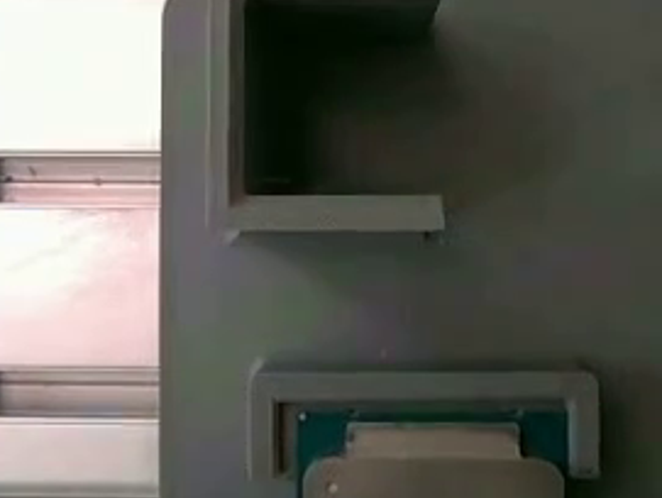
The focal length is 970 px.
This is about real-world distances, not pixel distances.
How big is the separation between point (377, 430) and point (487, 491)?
0.02 meters

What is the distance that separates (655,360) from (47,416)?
11.2 cm

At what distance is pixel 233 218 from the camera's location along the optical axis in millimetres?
135

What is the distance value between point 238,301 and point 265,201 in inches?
1.69

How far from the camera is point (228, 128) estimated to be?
135 millimetres

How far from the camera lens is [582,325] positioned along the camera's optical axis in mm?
174

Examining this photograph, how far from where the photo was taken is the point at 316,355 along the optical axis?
17.5 centimetres

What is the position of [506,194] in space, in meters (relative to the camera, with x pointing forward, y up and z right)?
(0.173, 0.010, 0.032)

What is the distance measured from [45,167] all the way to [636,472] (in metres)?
0.12

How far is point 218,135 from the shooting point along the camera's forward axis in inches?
5.30

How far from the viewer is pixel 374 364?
6.86 inches

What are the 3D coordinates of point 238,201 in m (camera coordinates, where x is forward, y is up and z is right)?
(0.135, 0.007, -0.013)

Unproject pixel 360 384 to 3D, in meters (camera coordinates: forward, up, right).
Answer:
(0.163, -0.022, 0.005)

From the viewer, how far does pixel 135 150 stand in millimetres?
182

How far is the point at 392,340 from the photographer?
0.572 feet

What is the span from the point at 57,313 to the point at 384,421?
6.5cm

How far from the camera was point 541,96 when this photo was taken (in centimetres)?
17.3
